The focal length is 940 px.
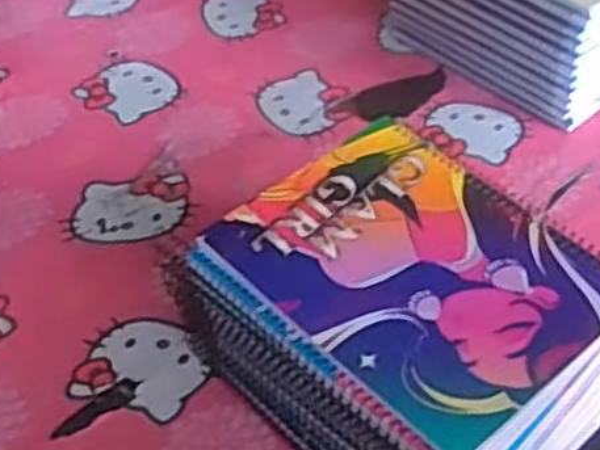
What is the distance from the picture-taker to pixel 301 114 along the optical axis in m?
0.791

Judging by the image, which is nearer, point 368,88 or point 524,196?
point 524,196

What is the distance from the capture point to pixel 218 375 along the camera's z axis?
611mm

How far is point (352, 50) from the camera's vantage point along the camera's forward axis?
2.778 ft

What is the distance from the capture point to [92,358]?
0.629 meters

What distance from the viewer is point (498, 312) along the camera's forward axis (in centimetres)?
47.4

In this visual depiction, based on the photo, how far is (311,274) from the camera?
0.506 m

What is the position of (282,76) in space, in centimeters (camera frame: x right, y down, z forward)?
(-1.3, -13.2, 83.0)

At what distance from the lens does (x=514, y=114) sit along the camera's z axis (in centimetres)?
77.8

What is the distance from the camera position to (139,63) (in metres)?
0.849

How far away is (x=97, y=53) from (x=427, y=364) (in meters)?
0.529

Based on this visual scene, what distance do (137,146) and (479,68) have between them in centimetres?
29.3

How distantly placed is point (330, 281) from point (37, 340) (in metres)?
0.239

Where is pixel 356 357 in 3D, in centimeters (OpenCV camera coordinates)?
(2.9, 6.4, 46.4)

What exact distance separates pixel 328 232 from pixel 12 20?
1.738 feet

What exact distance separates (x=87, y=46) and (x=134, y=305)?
0.318 m

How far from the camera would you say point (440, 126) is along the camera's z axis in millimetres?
768

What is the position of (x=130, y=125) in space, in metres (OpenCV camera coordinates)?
(-0.137, -0.084, 0.798)

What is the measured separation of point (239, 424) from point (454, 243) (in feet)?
0.595
